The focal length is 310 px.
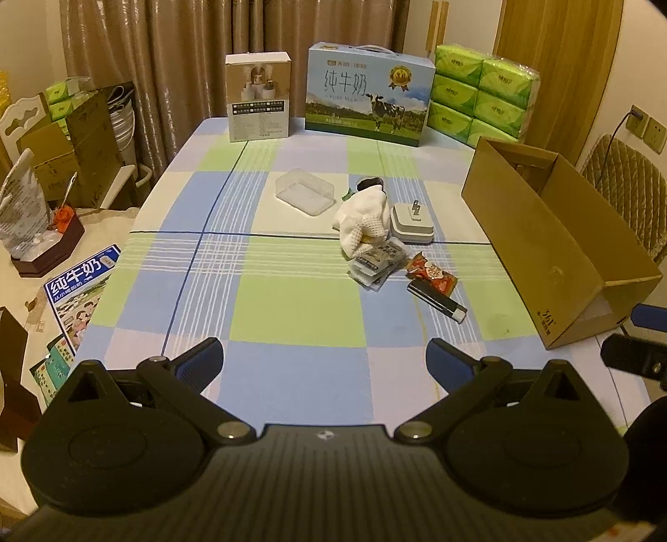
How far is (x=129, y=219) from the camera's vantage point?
849 mm

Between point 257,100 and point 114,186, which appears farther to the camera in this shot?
point 114,186

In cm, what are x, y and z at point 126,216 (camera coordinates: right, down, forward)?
(-65.6, -16.3, 86.7)

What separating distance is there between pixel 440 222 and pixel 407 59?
378 millimetres

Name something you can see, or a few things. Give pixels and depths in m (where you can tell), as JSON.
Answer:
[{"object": "wooden door", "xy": [558, 54]}, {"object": "desk", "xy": [291, 317], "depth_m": 0.349}]

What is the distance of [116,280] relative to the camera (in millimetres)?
360

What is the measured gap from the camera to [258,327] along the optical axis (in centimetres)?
33.6

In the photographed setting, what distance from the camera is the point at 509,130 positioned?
0.61 m

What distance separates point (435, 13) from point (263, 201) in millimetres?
1006

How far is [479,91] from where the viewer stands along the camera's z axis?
0.61 meters

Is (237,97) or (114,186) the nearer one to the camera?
(237,97)

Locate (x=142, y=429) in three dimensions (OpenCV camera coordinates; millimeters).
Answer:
(-40, 36, 53)

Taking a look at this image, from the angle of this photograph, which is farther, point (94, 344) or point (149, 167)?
point (149, 167)

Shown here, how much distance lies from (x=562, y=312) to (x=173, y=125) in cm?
177.4

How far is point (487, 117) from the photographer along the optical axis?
0.64 m

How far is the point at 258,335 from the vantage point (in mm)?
328

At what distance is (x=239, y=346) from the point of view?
316mm

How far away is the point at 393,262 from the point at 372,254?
30mm
